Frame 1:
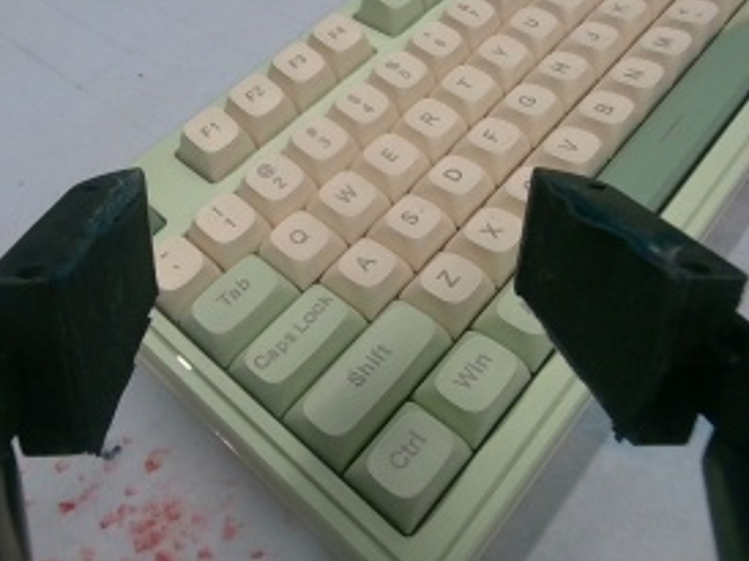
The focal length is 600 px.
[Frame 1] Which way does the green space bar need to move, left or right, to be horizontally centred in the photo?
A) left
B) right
A) left
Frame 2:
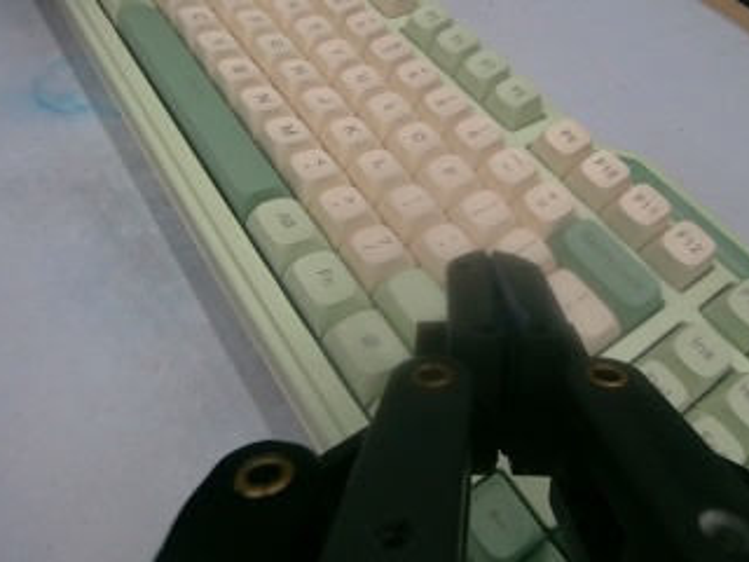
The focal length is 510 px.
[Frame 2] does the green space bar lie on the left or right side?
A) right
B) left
B) left
